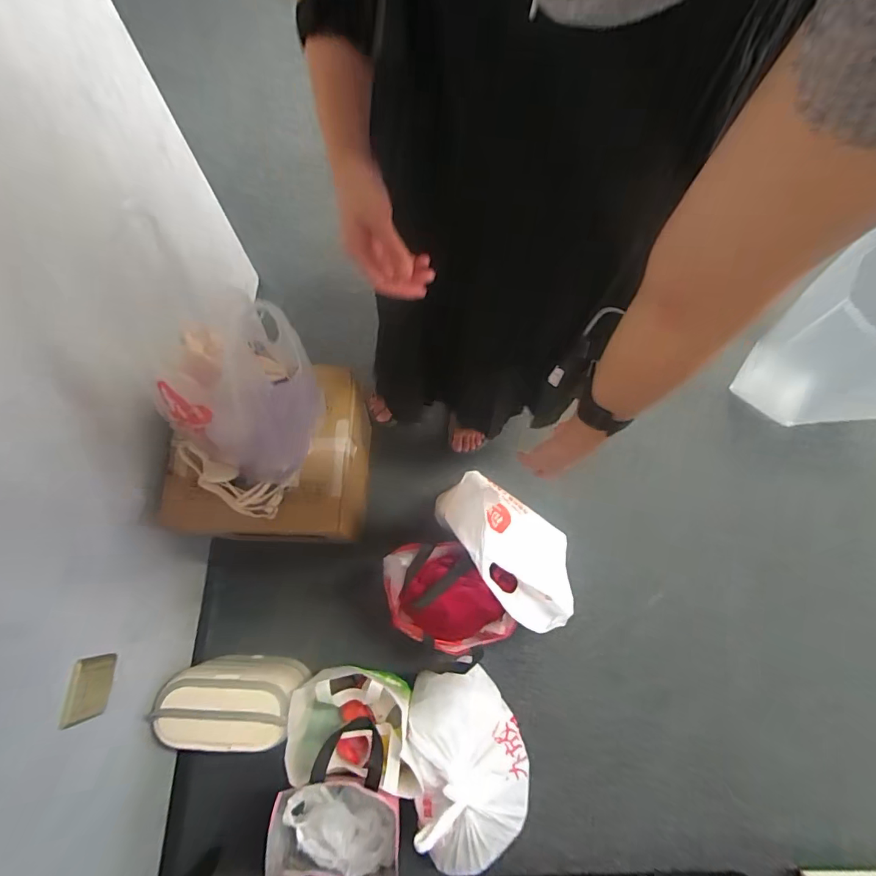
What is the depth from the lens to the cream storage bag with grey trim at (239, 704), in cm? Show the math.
Edge pixels: (153, 734), (310, 671)
Actual span parallel to the image plane ~ 32.3 cm
Span in pixels = sqrt((310 - 153)**2 + (734 - 671)**2) = 169 px
Focal length ~ 450 px
Depth = focal length * actual span / span in pixels = 450 * 32.3 / 169 = 86.0 cm
